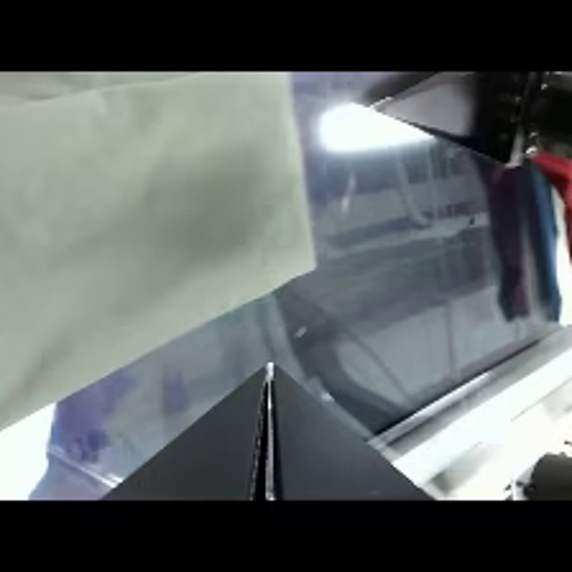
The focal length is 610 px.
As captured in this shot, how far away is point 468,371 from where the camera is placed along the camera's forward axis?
72.8 cm

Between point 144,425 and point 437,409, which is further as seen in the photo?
point 437,409

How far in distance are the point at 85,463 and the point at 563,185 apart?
0.66 meters

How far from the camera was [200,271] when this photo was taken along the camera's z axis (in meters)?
0.48

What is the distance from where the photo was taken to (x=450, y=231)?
690mm

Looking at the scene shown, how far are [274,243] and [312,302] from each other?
2.80 inches

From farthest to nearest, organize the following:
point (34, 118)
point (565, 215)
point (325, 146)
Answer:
point (565, 215) > point (325, 146) > point (34, 118)

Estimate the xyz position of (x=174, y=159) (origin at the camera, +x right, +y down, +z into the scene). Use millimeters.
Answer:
(-68, -101, 453)

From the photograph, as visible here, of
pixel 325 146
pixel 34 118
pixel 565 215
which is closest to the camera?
pixel 34 118

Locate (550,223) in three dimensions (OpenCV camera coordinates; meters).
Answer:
(0.372, -0.095, 0.804)

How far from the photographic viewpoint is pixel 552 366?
83.4cm

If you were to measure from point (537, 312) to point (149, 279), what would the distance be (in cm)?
58.2

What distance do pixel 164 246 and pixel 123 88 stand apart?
0.11 metres

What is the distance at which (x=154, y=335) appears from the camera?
1.502 ft

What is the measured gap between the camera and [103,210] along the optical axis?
419mm

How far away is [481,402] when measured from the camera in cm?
73.9

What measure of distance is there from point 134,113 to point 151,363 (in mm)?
181

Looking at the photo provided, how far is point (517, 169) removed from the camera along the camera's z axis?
2.536ft

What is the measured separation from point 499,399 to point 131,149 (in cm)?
55.1

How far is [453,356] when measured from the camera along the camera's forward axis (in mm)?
707

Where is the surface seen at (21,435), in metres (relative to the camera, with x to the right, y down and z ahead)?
(-0.161, 0.092, 0.402)

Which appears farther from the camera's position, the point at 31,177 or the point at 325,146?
the point at 325,146

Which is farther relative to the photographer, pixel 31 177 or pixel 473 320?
pixel 473 320
